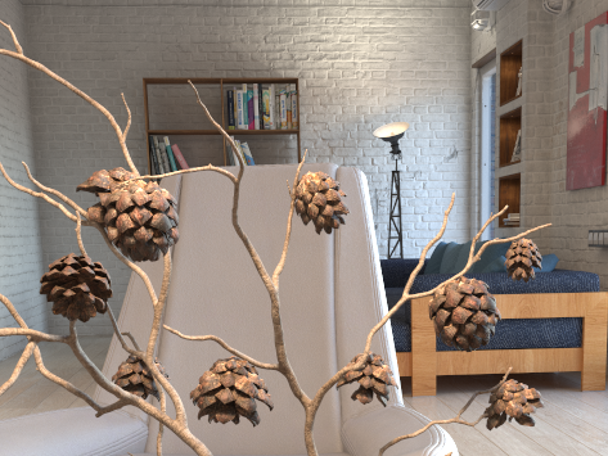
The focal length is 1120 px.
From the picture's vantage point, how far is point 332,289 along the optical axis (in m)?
2.36

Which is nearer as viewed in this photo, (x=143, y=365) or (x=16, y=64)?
(x=143, y=365)

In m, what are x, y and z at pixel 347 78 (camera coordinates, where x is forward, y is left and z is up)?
(10.68, -0.40, 1.29)

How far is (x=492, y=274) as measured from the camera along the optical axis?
19.9 ft

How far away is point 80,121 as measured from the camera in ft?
34.6

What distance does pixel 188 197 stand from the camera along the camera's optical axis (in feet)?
8.27

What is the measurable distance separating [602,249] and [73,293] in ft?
20.9

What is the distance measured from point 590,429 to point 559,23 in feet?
12.2

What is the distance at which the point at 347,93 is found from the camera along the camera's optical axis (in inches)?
420

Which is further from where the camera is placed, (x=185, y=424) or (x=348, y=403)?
(x=348, y=403)

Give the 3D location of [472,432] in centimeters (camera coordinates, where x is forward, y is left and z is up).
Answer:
(482, -73, -87)

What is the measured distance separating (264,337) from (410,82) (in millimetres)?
8539

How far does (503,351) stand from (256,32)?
5.37m

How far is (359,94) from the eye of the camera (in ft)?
35.0

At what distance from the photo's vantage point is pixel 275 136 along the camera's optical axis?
10.6 metres

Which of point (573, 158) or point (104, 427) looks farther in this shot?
point (573, 158)

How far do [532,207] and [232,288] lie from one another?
5812 millimetres

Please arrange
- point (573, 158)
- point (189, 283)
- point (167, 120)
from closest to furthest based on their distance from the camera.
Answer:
point (189, 283) < point (573, 158) < point (167, 120)

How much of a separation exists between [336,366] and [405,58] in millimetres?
8635

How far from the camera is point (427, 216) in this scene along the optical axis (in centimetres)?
1071

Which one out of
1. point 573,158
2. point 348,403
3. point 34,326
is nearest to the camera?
point 348,403

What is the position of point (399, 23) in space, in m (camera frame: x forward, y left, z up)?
(10.71, -0.86, 1.77)

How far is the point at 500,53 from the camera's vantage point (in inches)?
346
